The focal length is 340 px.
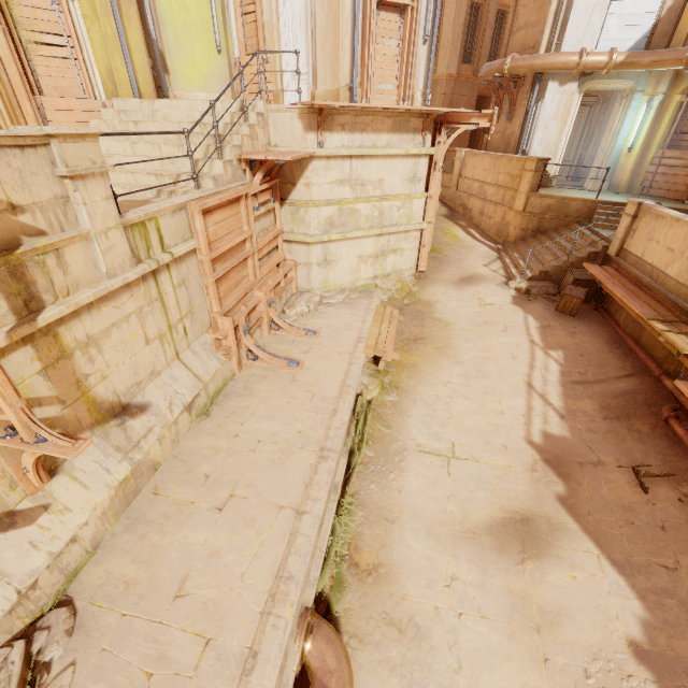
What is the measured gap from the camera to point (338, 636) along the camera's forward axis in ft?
14.3

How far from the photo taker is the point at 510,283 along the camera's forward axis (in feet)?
36.8

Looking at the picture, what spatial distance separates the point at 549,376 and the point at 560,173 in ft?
42.4

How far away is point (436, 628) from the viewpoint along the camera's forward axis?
16.1 feet

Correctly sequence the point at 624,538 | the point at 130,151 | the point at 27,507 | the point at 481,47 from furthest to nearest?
the point at 481,47 > the point at 130,151 > the point at 624,538 > the point at 27,507

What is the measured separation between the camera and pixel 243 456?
574cm

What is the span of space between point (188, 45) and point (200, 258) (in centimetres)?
1098

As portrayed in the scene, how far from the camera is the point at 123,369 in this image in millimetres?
5055

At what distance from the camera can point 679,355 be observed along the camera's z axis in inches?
261

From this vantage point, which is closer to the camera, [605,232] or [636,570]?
[636,570]

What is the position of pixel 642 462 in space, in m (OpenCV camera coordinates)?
(5.57, 2.22, 6.43)

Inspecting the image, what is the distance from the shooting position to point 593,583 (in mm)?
5148

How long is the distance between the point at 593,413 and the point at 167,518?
8.36 metres

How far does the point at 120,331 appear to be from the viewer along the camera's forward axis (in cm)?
493

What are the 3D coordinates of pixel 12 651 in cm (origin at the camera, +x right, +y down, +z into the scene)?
(-329, 305, 341)

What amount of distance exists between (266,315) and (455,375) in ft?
16.4

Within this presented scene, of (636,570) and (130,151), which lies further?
(130,151)

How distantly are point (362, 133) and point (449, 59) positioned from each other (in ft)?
48.8

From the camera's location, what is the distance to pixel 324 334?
911cm

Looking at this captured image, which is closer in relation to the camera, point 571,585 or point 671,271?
point 571,585

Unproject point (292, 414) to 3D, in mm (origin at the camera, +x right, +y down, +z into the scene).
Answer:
(-978, 1349, 6590)

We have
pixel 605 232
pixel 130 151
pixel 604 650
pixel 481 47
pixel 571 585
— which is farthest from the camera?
pixel 481 47

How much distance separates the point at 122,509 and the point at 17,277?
10.7 feet
